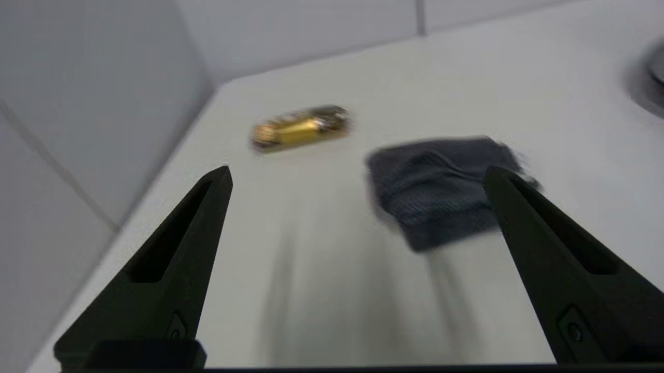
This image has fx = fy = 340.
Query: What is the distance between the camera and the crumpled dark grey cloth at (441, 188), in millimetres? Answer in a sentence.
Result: Relative to the camera, the crumpled dark grey cloth at (441, 188) sits at a depth of 228 millimetres.
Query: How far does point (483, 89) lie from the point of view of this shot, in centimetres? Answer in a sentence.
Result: Measured from the camera, point (483, 89) is 39.1 centimetres away.
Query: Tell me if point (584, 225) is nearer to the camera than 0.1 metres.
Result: no
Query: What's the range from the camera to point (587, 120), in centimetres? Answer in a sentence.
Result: From the viewpoint of this photo, point (587, 120) is 30.4 centimetres away.
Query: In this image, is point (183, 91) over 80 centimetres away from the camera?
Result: no
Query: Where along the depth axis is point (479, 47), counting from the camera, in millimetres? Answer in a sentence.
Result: Looking through the camera, point (479, 47) is about 485 millimetres away.
